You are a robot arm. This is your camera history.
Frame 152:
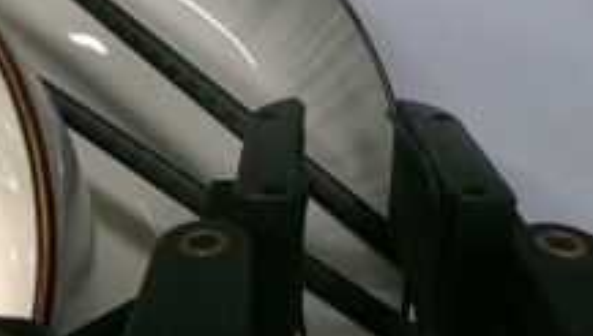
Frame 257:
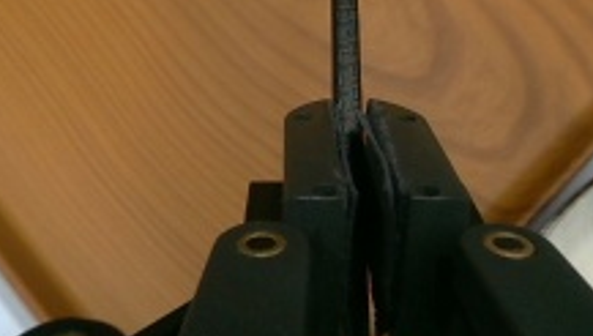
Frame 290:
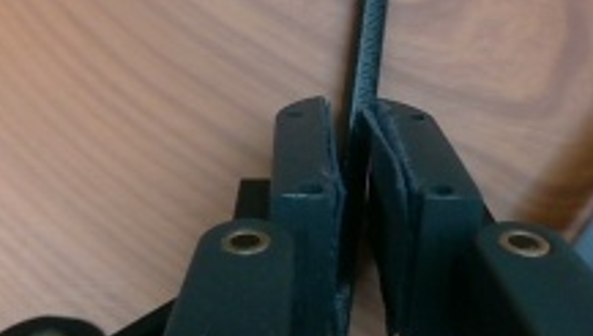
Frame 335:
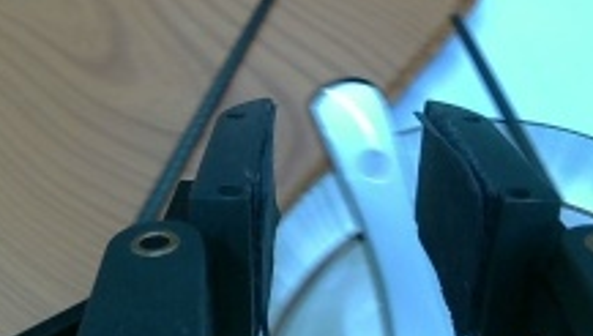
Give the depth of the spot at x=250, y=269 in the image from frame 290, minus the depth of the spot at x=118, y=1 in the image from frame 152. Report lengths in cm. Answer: -7.9
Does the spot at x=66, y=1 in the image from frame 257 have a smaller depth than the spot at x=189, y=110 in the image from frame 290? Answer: No.
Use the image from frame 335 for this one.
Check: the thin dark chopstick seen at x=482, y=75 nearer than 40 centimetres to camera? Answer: Yes.
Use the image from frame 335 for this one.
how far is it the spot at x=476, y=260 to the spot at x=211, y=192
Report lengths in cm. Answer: 3.6
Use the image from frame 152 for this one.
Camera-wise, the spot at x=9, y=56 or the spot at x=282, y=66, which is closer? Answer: spot at x=9, y=56
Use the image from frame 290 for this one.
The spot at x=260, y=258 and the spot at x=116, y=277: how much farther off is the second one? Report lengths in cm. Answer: 3.8
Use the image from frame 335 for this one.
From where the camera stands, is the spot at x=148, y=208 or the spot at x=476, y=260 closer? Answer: spot at x=476, y=260
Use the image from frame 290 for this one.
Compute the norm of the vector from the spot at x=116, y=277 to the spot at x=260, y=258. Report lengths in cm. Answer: 4.8
